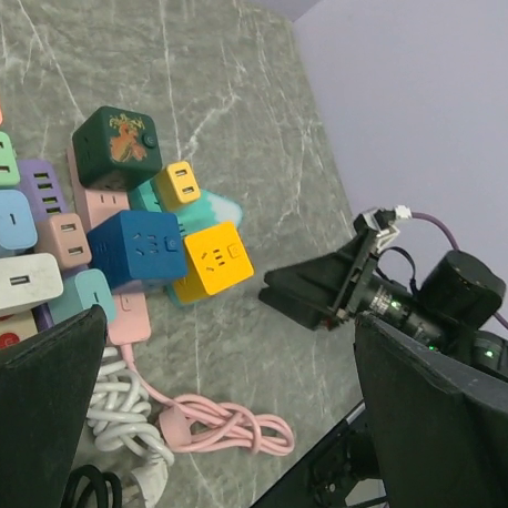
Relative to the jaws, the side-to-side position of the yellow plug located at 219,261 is 2.2 cm to the left.
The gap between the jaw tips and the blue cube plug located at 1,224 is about 21.8 cm.
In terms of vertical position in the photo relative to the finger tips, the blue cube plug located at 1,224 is further up.
